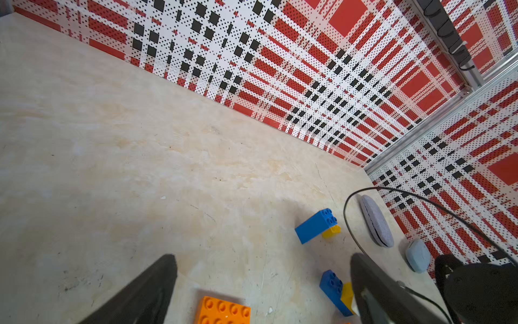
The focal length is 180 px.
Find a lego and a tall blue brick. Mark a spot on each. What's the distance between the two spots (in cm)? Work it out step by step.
Lego: pixel (216, 311), depth ≈ 21.1 cm
Tall blue brick: pixel (322, 220), depth ≈ 33.5 cm
Gap in the image plane ≈ 17.5 cm
Depth gap = 33.5 − 21.1 = 12.4 cm
Total distance = √(gap in the image plane² + depth gap²) = √(17.5² + 12.4²) = 21.4 cm
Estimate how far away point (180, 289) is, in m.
0.221
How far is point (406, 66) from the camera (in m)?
0.570
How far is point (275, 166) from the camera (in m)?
0.486
